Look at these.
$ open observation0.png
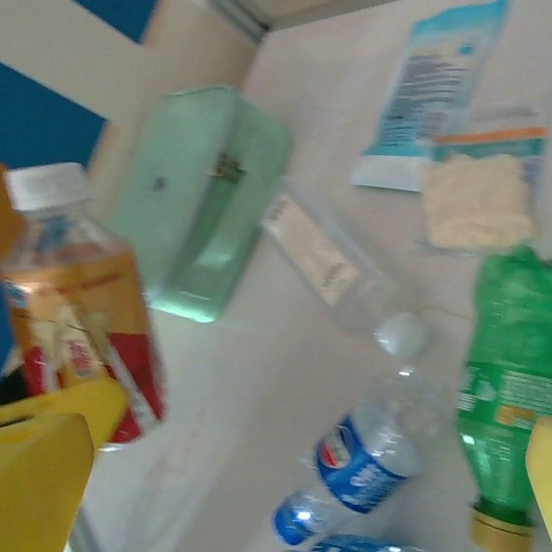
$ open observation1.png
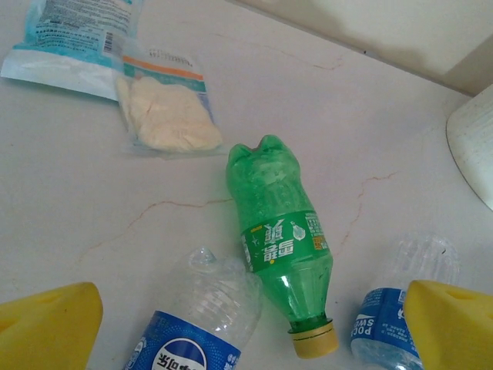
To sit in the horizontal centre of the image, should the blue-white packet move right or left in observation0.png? Left.
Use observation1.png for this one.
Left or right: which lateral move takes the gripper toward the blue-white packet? Left.
